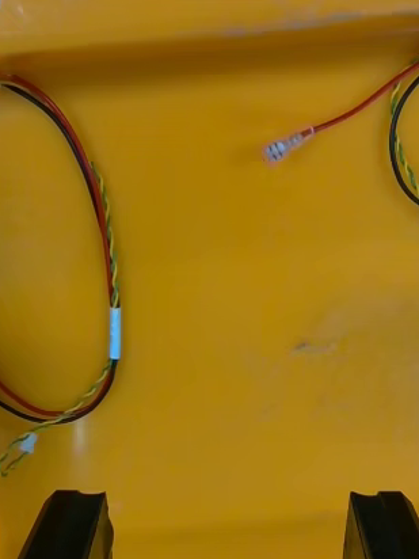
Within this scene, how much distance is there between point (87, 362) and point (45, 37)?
147mm

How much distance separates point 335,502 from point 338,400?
0.202 feet

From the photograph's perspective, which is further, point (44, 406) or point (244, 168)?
point (44, 406)

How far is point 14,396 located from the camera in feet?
0.799

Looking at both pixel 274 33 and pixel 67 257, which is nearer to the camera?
pixel 274 33

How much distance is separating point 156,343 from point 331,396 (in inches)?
3.26

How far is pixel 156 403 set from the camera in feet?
0.807

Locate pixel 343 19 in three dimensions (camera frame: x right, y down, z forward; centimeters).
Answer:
(3.2, -6.3, 12.4)

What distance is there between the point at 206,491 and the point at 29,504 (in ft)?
0.286

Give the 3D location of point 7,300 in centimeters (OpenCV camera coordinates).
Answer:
(-8.3, 0.8, 22.5)

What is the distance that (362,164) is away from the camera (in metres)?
0.201

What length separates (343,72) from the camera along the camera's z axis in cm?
18.7

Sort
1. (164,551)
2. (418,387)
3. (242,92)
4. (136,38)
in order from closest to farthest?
(136,38), (242,92), (418,387), (164,551)

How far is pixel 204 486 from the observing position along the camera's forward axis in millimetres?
266

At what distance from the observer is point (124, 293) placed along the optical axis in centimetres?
22.3

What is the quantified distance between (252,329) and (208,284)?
2.8 centimetres

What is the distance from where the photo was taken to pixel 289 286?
0.222 meters

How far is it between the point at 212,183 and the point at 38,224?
0.230 feet

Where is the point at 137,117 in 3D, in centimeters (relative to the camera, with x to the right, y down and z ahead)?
(-2.6, -6.0, 19.4)

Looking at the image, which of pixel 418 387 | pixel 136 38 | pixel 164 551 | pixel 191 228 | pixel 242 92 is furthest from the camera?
pixel 164 551

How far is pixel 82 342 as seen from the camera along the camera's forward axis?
0.233 meters

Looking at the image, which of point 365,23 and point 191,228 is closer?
point 365,23

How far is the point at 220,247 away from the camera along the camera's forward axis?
21.5 cm
